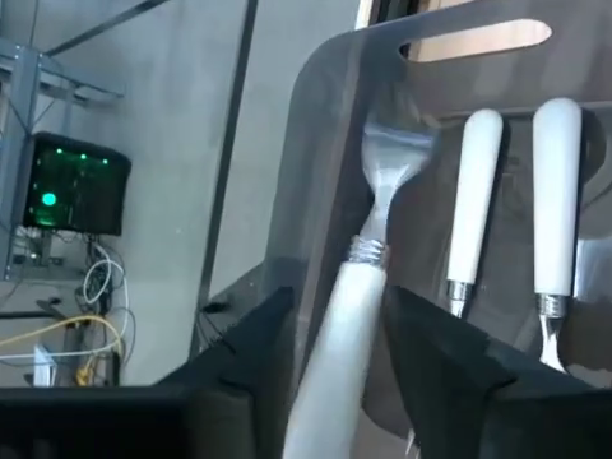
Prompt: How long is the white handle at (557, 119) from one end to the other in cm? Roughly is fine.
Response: 8 centimetres

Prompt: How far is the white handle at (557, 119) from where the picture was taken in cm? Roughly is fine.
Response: 17 centimetres

